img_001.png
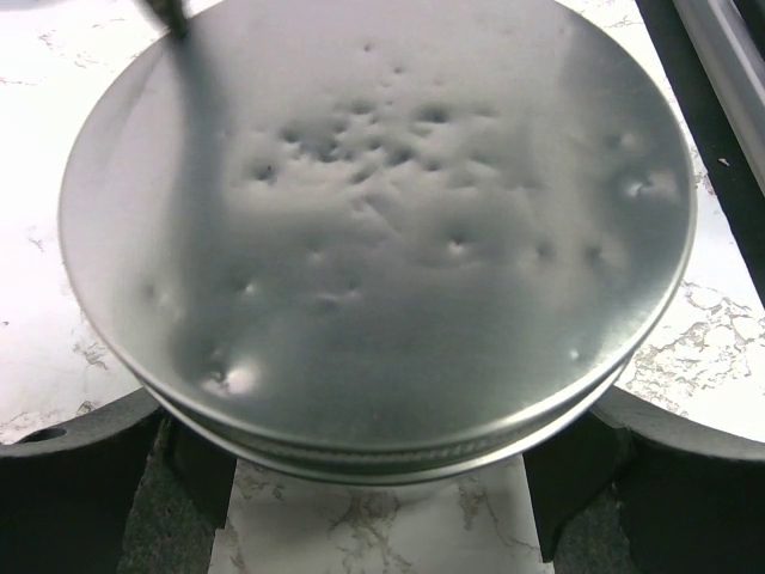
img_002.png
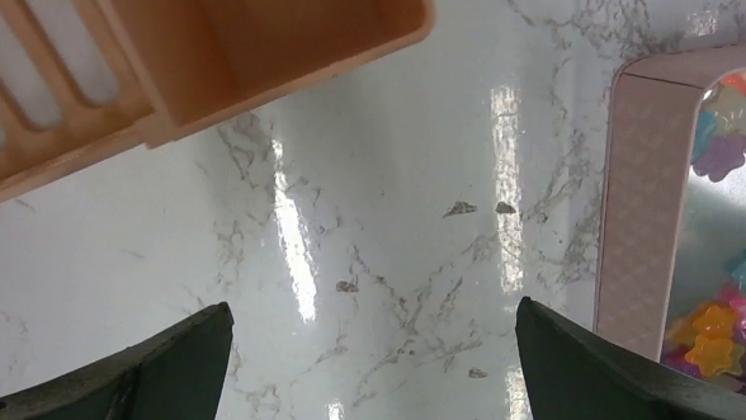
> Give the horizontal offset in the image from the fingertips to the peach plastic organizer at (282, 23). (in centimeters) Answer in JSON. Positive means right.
{"right_cm": -3.3}
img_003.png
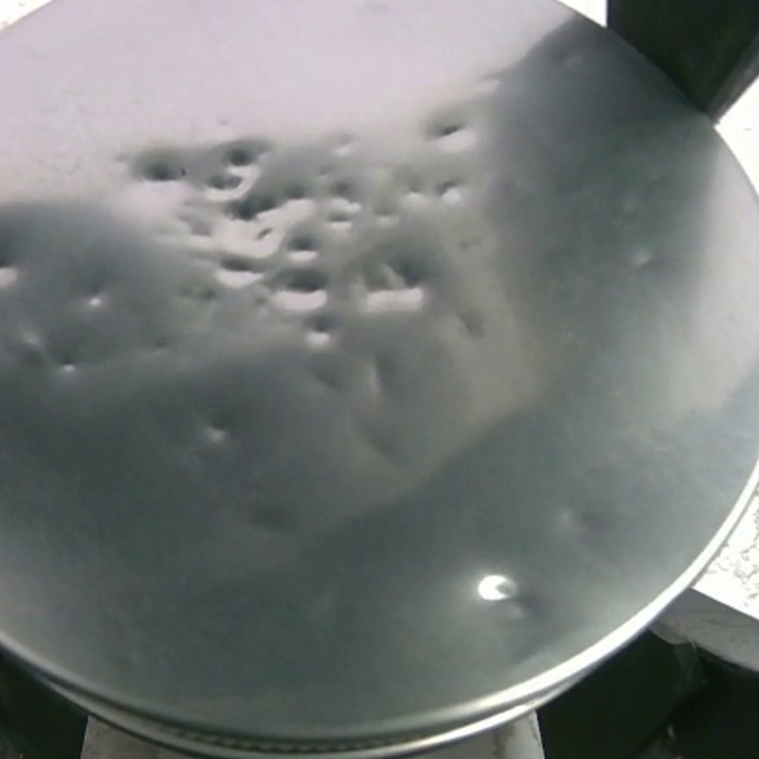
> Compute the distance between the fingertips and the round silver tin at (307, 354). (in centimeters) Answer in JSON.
{"estimate_cm": 8.9}
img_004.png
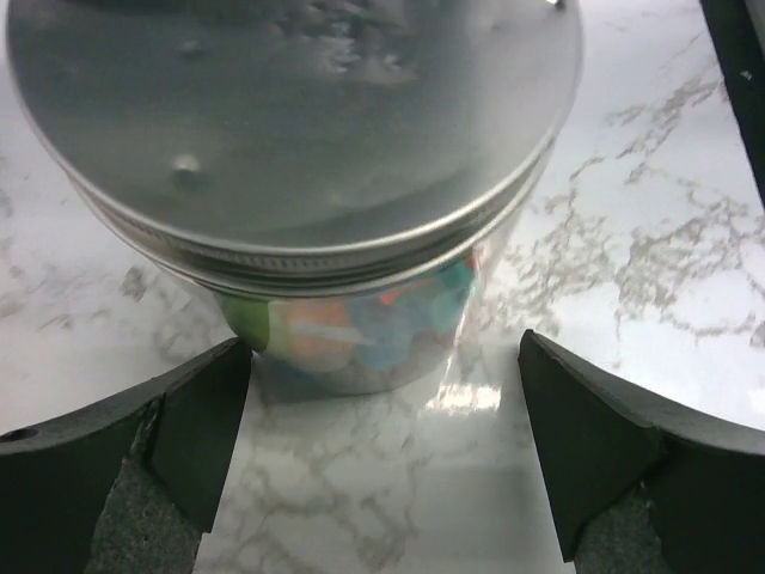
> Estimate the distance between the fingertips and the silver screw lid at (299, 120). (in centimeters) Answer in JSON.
{"estimate_cm": 9.4}
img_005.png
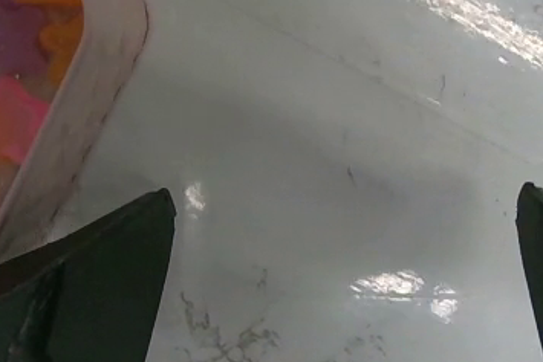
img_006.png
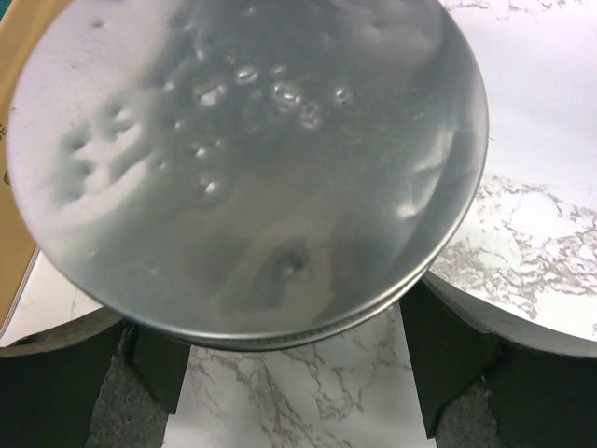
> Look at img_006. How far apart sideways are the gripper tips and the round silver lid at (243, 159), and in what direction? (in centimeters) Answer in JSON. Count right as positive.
{"right_cm": -0.8}
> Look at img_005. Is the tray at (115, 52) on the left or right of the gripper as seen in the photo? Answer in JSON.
{"estimate": "left"}
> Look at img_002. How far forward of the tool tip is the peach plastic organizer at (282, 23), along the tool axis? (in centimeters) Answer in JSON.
{"estimate_cm": 9.9}
